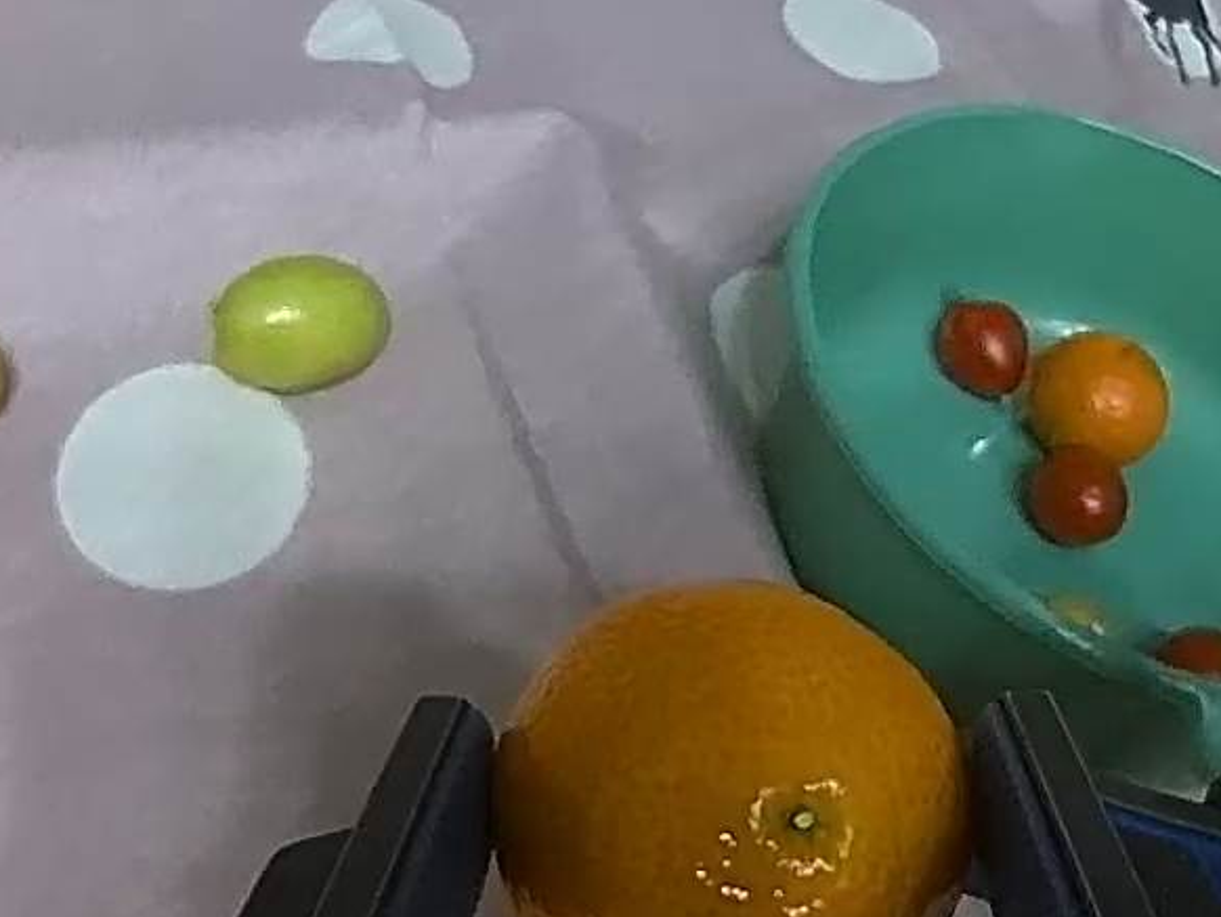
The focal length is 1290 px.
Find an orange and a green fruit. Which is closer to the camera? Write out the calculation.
Orange: at (724, 779), depth ≈ 10.3 cm
Green fruit: at (305, 326), depth ≈ 32.1 cm
Compare the depths: 10.3 < 32.1
Answer: orange
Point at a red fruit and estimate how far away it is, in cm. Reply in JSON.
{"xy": [980, 334], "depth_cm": 39.1}
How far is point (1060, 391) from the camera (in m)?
0.371
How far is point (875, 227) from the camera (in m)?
0.368
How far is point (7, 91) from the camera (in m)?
0.377
